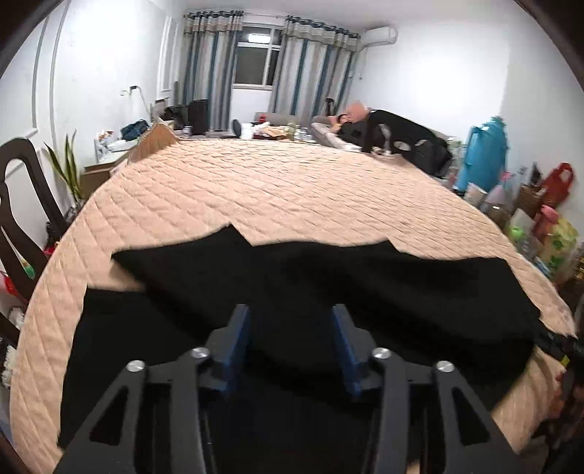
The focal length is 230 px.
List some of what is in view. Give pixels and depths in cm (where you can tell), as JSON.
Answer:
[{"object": "peach quilted table cover", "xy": [274, 190], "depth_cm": 36.1}, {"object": "cardboard box", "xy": [96, 178]}]

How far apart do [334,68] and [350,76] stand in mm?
348

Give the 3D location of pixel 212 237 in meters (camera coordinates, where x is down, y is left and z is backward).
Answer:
(-0.013, 0.080, -0.229)

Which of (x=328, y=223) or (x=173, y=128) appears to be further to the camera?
(x=173, y=128)

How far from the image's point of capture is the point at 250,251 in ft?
0.71

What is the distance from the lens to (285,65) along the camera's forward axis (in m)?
3.04

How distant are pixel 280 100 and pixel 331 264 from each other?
4279mm

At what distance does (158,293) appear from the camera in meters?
0.17

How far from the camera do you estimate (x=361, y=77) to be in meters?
3.04

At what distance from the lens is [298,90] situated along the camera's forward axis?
11.146 feet

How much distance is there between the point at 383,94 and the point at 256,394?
3846 millimetres

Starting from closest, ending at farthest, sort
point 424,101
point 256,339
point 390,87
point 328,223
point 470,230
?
point 256,339, point 328,223, point 470,230, point 424,101, point 390,87

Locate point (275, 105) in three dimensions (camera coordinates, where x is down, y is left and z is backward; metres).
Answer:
(-2.664, 0.249, -3.513)

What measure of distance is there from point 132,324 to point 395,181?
24.01 inches

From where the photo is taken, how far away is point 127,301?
0.15 meters

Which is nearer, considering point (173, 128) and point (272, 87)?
point (173, 128)

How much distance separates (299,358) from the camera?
5.72 inches

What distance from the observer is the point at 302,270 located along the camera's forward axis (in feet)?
0.69
